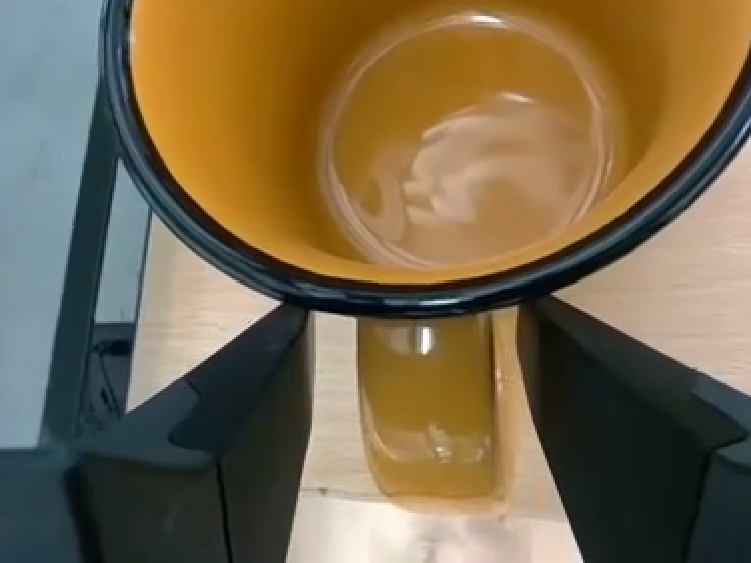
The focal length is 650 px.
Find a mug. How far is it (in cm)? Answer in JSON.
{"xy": [447, 35], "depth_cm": 14.5}
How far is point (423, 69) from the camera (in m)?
0.146
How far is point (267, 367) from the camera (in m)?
0.076
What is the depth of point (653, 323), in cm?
16.4
